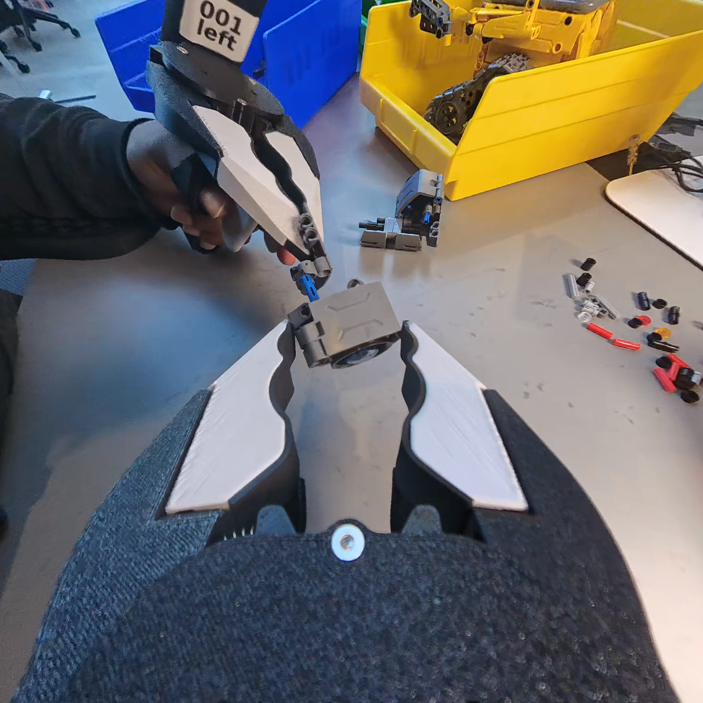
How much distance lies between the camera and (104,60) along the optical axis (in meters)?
2.460

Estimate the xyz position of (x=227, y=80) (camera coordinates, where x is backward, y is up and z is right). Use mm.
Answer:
(-182, 167, -77)

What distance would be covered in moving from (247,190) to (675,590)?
29.0cm

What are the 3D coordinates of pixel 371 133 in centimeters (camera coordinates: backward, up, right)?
(-38.2, 28.3, 2.6)

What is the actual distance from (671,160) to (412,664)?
0.492 m

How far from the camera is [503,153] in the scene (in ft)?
0.898

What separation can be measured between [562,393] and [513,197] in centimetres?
21.8

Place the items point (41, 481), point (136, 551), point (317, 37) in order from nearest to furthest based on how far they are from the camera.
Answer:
point (136, 551) < point (41, 481) < point (317, 37)

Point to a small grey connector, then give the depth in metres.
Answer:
(313, 268), 0.143 metres

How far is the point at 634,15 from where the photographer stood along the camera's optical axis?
0.324 metres

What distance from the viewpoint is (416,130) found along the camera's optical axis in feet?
0.935

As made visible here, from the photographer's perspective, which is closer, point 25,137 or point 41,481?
point 41,481

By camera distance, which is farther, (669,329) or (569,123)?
(569,123)

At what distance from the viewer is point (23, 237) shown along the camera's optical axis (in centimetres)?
26.3

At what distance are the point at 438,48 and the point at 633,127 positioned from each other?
235 mm

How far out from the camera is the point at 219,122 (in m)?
0.161

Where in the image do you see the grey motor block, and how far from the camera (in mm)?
(348, 323), 123 mm

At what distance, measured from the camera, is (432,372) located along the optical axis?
0.099 meters

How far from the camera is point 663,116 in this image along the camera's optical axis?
317mm

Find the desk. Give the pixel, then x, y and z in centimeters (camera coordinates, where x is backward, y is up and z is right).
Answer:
(542, 381), at (-20.3, -2.0, 13.1)
